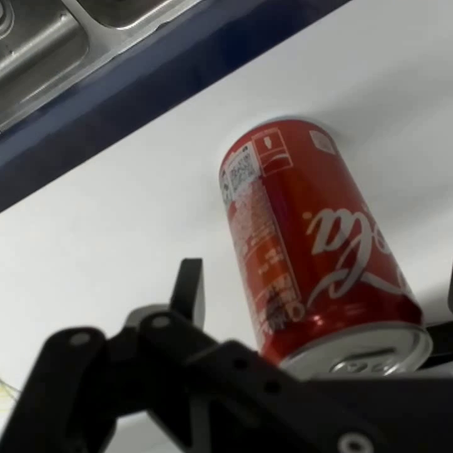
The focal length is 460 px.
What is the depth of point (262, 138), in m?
0.190
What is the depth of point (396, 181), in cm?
24.3
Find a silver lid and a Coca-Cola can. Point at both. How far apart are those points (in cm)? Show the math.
Silver lid: at (377, 348), depth ≈ 14.2 cm
Coca-Cola can: at (335, 310), depth ≈ 13.6 cm
Difference in the image plane ≈ 1.9 cm
Depth difference = 14.2 − 13.6 = 0.6 cm
Distance = √(difference in the image plane² + depth difference²) = √(1.9² + 0.6²) = 2.0 cm
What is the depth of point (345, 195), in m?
0.170
